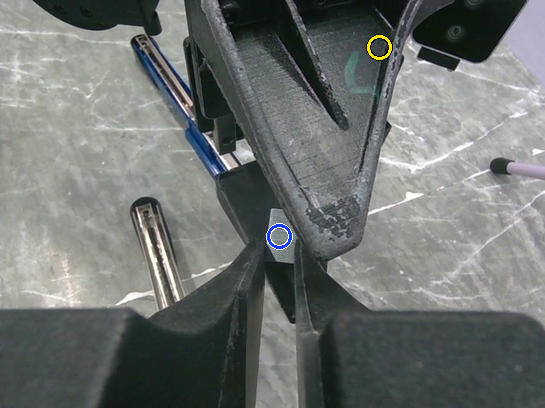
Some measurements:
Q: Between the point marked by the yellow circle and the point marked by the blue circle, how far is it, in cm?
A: Approximately 8.0 centimetres.
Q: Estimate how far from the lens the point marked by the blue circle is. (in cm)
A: 15.3 centimetres from the camera.
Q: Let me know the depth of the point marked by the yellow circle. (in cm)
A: About 11.2 centimetres from the camera.
